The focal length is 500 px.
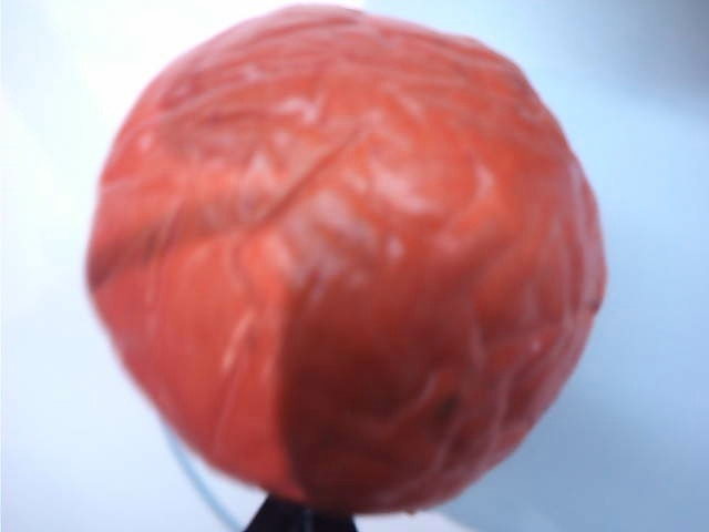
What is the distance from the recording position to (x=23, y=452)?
6.37 inches

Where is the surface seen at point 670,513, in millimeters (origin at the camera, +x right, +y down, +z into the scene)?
(76, 61, 124)

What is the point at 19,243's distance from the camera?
5.44 inches

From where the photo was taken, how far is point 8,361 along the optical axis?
0.498 ft

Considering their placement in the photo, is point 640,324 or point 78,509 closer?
point 640,324

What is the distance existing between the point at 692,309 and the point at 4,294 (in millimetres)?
177

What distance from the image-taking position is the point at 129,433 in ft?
0.49

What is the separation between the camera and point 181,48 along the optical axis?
113 millimetres

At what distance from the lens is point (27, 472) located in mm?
164

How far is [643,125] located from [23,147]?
5.70 inches

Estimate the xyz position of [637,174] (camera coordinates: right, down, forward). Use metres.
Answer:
(0.056, -0.018, 0.103)

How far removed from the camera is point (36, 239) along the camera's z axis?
0.14m

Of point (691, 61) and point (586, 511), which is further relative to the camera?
point (586, 511)

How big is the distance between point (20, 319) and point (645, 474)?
0.17 metres

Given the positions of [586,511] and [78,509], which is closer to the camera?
[586,511]

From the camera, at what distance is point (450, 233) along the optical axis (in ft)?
0.25

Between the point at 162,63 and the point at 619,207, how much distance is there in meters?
0.10

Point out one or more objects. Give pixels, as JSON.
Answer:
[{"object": "wrinkled ball", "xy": [343, 254]}]
